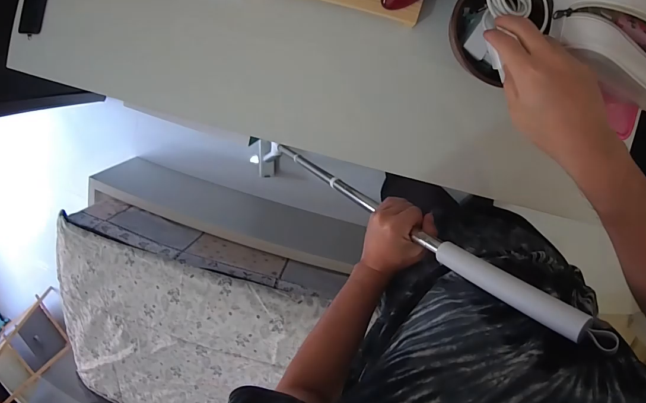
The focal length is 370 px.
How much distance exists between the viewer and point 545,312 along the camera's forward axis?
295 mm

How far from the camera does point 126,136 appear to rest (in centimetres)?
137.9

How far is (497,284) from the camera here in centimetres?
36.3

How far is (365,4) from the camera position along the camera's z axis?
394mm

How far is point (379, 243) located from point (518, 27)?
1.109ft

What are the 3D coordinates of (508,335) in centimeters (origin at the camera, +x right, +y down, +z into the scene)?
(16.6, 13.0, 29.2)

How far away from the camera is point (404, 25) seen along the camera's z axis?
412 mm

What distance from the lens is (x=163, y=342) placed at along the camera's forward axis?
101.0 centimetres

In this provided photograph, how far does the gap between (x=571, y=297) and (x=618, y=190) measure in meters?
0.163

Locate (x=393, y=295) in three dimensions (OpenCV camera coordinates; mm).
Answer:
(99, 139, 513)

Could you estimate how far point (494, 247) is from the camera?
47.5 cm

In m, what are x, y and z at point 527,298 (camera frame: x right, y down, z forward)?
(0.203, 0.105, 0.320)

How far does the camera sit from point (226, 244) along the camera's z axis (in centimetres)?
113.1

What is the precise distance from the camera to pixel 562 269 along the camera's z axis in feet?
1.230

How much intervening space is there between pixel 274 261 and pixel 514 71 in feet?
3.157
